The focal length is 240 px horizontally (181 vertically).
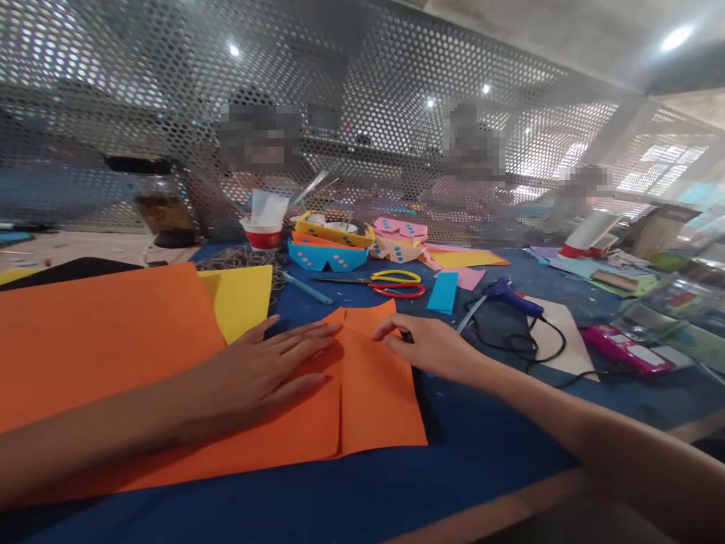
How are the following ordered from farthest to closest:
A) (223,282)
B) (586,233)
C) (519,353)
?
(586,233) → (223,282) → (519,353)

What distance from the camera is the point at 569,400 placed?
6.91 inches

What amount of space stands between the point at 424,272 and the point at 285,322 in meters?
0.297

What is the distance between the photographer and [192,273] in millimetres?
363

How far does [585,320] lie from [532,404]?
1.104ft

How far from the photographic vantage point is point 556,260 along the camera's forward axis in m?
0.636

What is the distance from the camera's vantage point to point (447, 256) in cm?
58.1

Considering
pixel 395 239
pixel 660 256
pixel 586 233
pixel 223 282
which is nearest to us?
pixel 223 282

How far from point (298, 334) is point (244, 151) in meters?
1.057

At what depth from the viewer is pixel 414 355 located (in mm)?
242

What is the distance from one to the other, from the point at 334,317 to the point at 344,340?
0.166ft

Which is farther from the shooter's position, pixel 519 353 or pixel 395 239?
pixel 395 239

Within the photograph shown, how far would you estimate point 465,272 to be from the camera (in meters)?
0.500

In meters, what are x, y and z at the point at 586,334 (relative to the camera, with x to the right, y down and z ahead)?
(0.360, 0.134, 0.327)

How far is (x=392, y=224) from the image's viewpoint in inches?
21.32

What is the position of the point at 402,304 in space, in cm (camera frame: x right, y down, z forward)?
(6.8, 7.2, 39.1)

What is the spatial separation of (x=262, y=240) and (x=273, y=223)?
0.170 feet

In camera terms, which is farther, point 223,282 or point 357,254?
point 357,254

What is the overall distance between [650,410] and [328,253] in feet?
1.738

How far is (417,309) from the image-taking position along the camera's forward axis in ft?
1.239

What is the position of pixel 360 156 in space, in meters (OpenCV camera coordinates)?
(-0.007, -1.330, 2.095)

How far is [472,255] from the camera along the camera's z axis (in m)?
0.596

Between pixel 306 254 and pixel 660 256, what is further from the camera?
pixel 660 256
